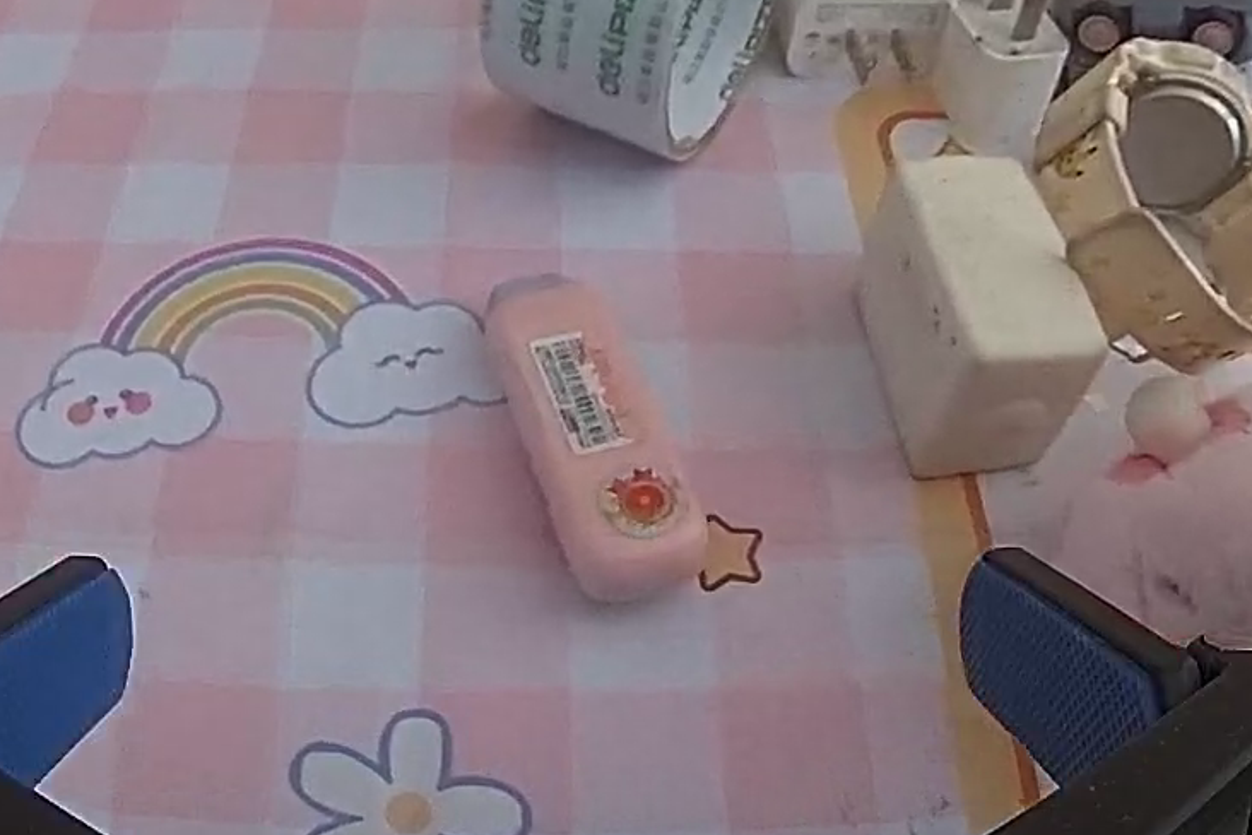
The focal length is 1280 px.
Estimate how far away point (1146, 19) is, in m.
0.292
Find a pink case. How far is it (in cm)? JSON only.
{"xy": [596, 437], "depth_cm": 22.9}
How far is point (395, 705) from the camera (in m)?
0.212
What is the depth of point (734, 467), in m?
0.248
